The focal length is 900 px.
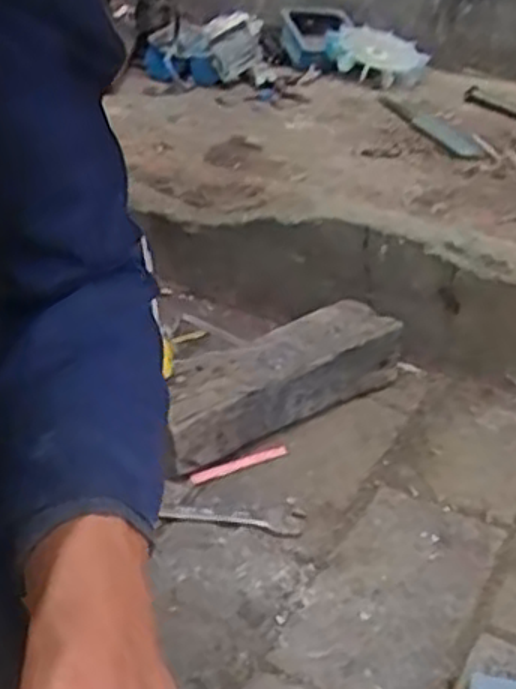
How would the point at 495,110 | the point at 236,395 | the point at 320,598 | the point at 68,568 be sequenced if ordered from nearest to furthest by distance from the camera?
the point at 68,568, the point at 320,598, the point at 236,395, the point at 495,110

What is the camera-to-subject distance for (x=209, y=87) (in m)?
1.340

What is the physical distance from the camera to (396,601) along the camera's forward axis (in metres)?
0.702

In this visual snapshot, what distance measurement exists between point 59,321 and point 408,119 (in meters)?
1.009

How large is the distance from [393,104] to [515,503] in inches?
27.62

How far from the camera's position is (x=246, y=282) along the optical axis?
108.2 cm

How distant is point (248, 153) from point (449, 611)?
62.5 centimetres

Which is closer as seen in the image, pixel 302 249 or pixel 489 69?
pixel 302 249

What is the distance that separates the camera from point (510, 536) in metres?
0.795

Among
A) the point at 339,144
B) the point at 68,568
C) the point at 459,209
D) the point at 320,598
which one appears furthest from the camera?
the point at 339,144

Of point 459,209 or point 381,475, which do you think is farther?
point 459,209

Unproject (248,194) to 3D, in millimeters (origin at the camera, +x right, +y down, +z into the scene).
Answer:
(-13, -174, 1063)

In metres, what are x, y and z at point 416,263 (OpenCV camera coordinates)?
(0.167, -0.085, 0.988)

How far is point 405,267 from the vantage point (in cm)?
99.3

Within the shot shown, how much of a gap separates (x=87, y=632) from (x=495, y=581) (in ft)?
1.691

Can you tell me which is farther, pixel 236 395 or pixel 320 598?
pixel 236 395

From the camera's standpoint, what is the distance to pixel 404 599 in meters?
0.705

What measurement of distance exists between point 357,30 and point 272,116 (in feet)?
1.007

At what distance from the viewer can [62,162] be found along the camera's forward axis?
348 mm

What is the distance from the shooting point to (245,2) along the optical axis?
155.7 cm

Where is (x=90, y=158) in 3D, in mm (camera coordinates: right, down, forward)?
(-69, -76, 370)

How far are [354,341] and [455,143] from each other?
1.276ft

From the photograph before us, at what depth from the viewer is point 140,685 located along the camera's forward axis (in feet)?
0.980
